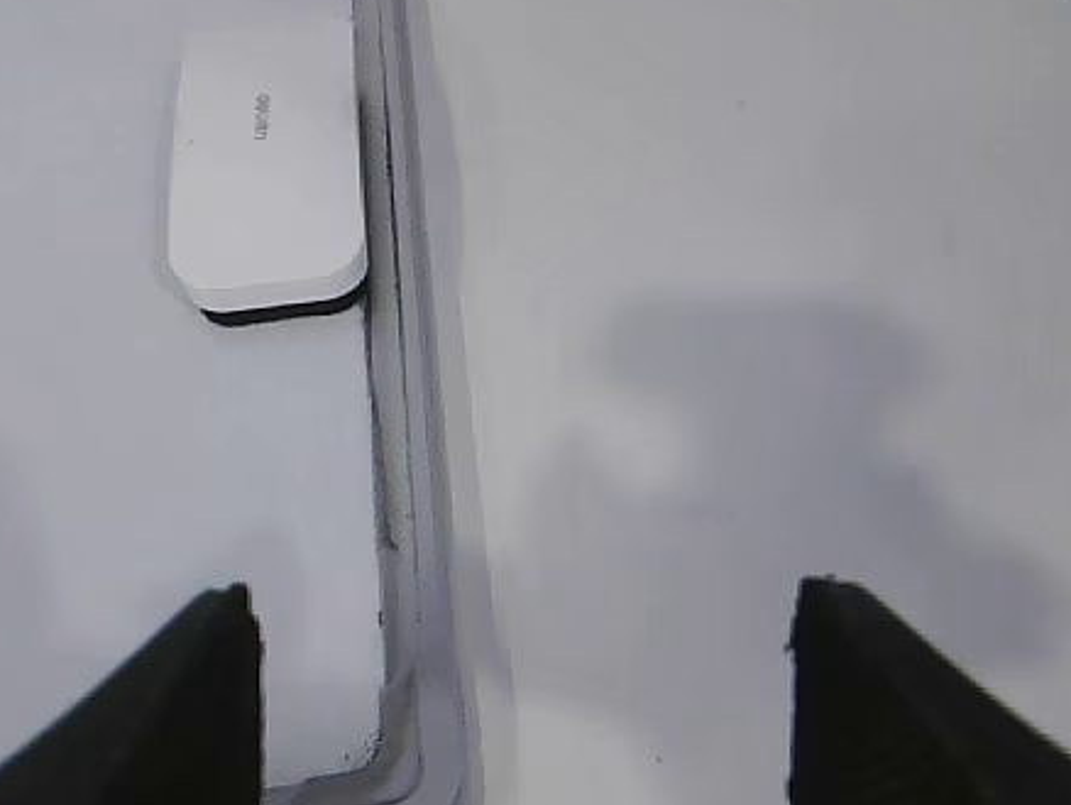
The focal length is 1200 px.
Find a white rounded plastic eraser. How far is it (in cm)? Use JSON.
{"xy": [267, 157], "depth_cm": 39.2}
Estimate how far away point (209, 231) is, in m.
0.379
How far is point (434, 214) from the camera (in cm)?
43.1
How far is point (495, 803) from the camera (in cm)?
30.8
